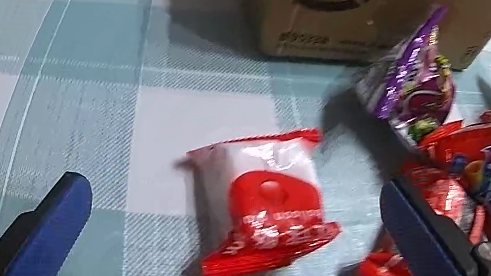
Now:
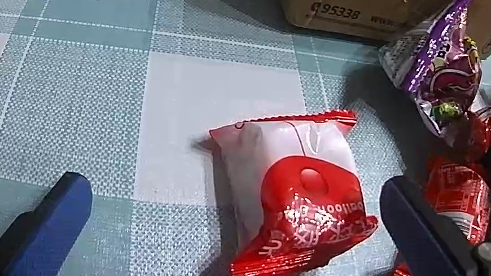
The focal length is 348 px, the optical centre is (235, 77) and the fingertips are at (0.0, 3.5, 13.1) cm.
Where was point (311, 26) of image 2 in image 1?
[284, 54]
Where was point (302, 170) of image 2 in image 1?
[262, 183]
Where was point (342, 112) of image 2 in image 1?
[307, 130]
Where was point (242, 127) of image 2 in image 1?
[214, 147]
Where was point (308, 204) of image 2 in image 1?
[267, 211]
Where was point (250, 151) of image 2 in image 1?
[220, 168]
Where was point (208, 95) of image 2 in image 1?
[189, 121]
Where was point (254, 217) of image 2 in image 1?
[225, 224]
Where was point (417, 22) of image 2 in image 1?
[389, 44]
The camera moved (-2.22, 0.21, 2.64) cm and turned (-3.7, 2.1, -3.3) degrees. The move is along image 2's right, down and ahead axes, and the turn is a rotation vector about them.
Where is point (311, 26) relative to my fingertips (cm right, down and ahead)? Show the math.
Match in image 1: (284, 54)
Lens distortion: small
Without the rotation = (284, 54) rotated by (3.7, -2.1, 3.3) degrees = (273, 34)
Shift in x = 273 - 311 = -38 px
Pixels from centre = 273 - 235 = 38 px
Depth = (focal length * move right - pixels from centre * move ahead) / shift = (348 * (-2.22) - 38 * 2.64) / (-38) = (-772.56 - 100.32) / (-38) = -872.88 / (-38) = 23.0 cm
Right of the camera = (x - centre x) * depth / focal length = (311 - 235) * 23.0 / 348 = 5.0 cm
Down from the camera = (y - centre y) * depth / focal length = (26 - 77) * 23.0 / 348 = -3.4 cm
Offset = (right, down, depth) - fingertips = (5.0, -3.4, 23.0) - (0.0, 3.5, 13.1) = (5.0, -6.9, 9.9) cm
Is that point where the fingertips would close? no
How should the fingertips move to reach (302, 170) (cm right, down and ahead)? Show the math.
Match in image 1: (262, 183)
Lens distortion: small
Without the rotation = (262, 183) rotated by (3.7, -2.1, 3.3) degrees = (243, 160)
Shift in x = 243 - 302 = -59 px
Pixels from centre = 243 - 235 = 8 px
Depth = (focal length * move right - pixels from centre * move ahead) / shift = (348 * (-2.22) - 8 * 2.64) / (-59) = (-772.56 - 21.12) / (-59) = -793.68 / (-59) = 13.5 cm
Right of the camera ~ 2.7 cm
Down from the camera ~ 3.8 cm
Offset = (right, down, depth) - fingertips = (2.7, 3.8, 13.5) - (0.0, 3.5, 13.1) = (2.7, 0.3, 0.4) cm
Is that point where the fingertips would close? maybe
